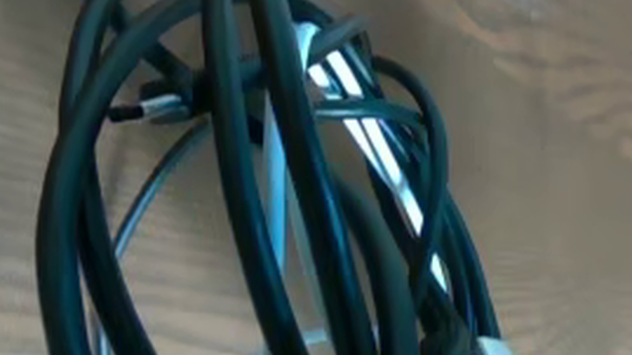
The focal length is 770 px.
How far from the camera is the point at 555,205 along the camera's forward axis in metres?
0.543

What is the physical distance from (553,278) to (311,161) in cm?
49.2

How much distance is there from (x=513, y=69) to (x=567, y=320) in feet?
0.772

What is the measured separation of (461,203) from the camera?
44.4cm

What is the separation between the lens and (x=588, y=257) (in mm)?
606

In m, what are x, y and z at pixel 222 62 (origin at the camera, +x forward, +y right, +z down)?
(0.119, -0.014, -0.018)

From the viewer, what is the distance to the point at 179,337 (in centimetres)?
30.4

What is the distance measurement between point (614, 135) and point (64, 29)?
485mm

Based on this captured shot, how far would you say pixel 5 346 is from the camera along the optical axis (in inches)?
9.91

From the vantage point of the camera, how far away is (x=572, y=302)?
0.594m

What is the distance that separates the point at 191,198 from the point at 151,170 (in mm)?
22

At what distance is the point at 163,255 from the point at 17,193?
62mm

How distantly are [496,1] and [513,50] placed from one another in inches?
1.49

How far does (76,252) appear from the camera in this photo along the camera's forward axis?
0.113m

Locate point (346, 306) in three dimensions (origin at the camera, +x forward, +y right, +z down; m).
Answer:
(0.100, 0.004, 0.017)

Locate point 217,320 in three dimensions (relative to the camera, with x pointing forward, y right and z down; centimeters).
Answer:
(31.7, -3.9, 5.9)

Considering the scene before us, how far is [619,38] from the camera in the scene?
0.581 metres

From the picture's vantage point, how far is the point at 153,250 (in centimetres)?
28.8
